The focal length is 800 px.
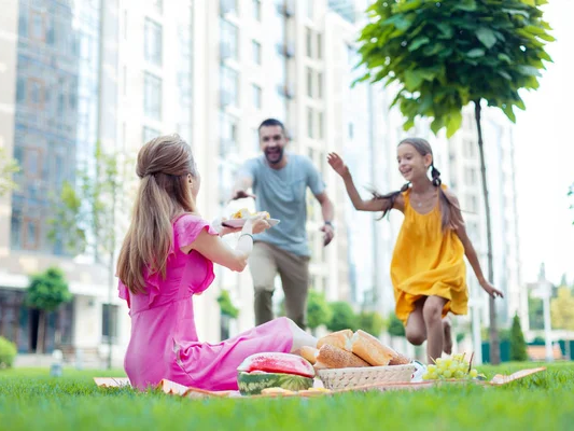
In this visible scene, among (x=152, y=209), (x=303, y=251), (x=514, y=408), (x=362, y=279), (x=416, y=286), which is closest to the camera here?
(x=514, y=408)

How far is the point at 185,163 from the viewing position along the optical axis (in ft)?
15.4

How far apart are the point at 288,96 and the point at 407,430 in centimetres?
4461

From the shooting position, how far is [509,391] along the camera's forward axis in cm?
338

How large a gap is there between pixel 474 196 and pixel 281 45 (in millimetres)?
28588

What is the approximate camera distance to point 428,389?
11.8 feet

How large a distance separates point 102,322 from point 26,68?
432 inches

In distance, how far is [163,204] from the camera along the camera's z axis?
454 cm

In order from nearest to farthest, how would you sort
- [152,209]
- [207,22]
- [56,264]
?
[152,209] < [56,264] < [207,22]

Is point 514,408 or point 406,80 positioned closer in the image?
point 514,408

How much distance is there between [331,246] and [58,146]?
69.5 ft

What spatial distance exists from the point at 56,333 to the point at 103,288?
2.71 metres

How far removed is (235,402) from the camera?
307 cm

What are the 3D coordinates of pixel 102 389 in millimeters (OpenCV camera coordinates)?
(-1074, 1014, 4666)

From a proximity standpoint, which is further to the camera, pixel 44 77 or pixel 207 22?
pixel 207 22

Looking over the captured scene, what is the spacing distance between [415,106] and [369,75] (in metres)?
0.60

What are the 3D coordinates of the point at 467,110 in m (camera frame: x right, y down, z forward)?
(14.15, -8.22, 63.09)

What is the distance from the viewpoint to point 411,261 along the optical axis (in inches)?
262

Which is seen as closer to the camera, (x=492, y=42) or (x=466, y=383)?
(x=466, y=383)

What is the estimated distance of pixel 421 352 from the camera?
5378 cm

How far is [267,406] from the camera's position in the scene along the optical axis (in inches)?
111

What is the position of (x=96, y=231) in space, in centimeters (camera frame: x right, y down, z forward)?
(-558, 46, 2344)

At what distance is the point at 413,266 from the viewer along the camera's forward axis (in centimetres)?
662
